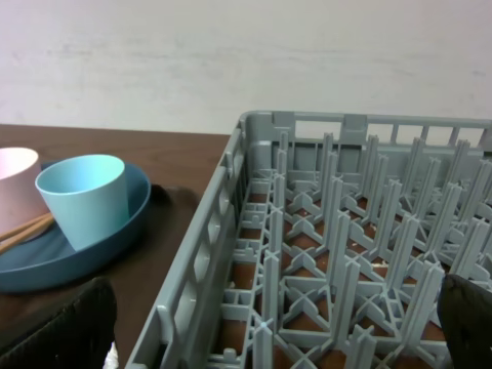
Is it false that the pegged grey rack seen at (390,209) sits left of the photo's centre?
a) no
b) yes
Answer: b
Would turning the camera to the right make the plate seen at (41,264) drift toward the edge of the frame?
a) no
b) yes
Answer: b
